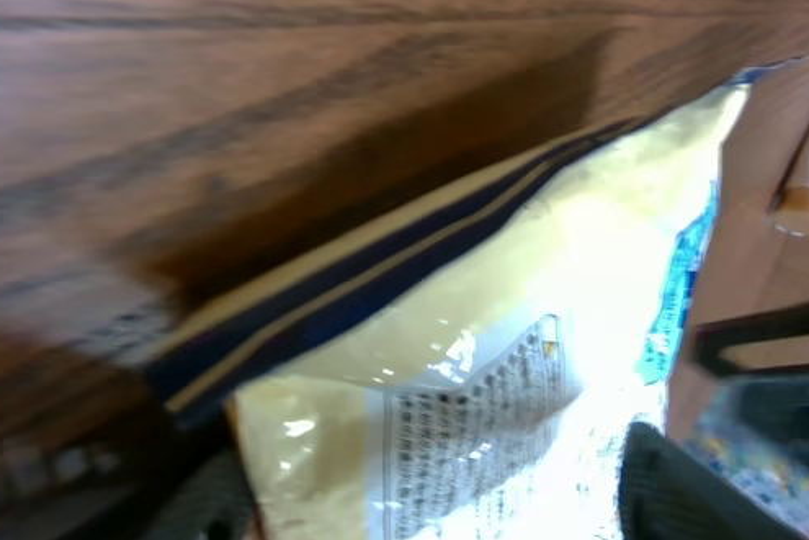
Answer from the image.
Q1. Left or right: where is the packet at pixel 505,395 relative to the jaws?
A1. Right

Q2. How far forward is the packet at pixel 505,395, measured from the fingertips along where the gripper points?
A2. 0.8 centimeters

